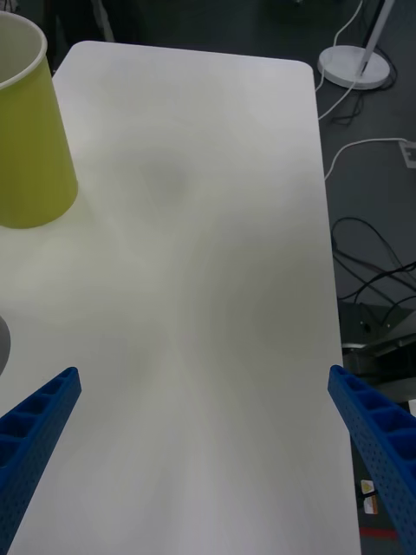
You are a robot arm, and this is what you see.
### Say how far the surface at (384, 128) is from the surface at (166, 538). In metres, please.
About 2.303m.

### How far away from the viewer does the surface at (166, 538) sit (metres)?
About 0.353m.

### Would you say the surface at (384, 128) is behind the surface at (233, 305), depth-wise, from the camera's view?
Yes.

### In this picture, how far from the camera is the surface at (343, 46) (metres)?
About 2.350m.

### how far is it the surface at (341, 233) to the surface at (343, 46)
In metres, please.
About 1.622m.

### What's the camera depth reading for the surface at (174, 130) (metres)?
About 0.681m.

### Report the depth value at the surface at (341, 233). In metres, please.
About 1.607m.

